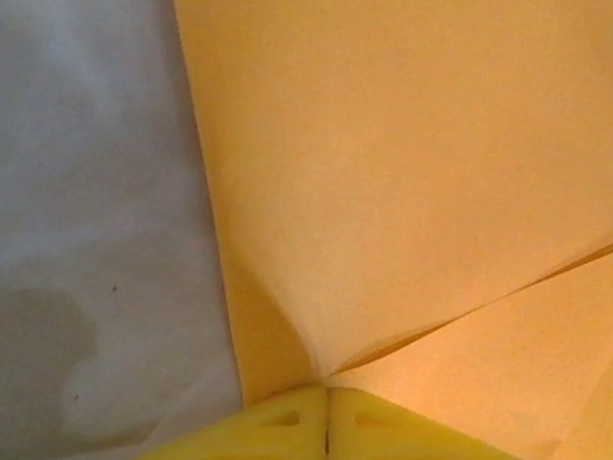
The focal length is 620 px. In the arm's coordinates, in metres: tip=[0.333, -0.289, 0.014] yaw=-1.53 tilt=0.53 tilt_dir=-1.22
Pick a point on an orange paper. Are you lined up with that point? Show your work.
Orange paper: at (448, 17)
Where the gripper would land: (324, 416)
Offset right in the picture ≈ 0.018 m
Offset up in the picture ≈ 0.058 m
Picture right, in the arm's axes = (cos(yaw), sin(yaw)) = (cos(-1.53), sin(-1.53)) = (0.041, -0.999)
Picture up, in the arm's axes = (-sin(yaw), cos(yaw)) = (0.999, 0.041)
Move = offset right × picture right + offset up × picture up = 0.018 × (0.041, -0.999) + 0.058 × (0.999, 0.041) = (0.059, -0.016) m
New position = tip + move = (0.333, -0.289) + (0.059, -0.016) = (0.392, -0.305) m
Length of the move = √(0.059² + (-0.016)²) = 0.061 m
Lined up (within 0.02 m)? 0.061 ≥ 0.02, so no
